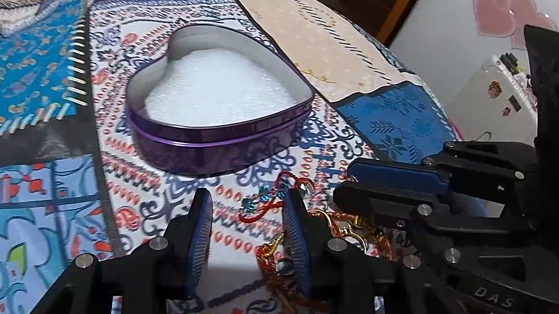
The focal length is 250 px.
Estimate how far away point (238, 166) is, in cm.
13.6
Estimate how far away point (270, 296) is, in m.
0.099
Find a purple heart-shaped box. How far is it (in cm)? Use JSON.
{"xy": [230, 147], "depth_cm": 12.1}
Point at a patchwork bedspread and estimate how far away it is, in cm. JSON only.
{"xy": [33, 175], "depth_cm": 10.6}
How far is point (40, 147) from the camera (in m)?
0.119
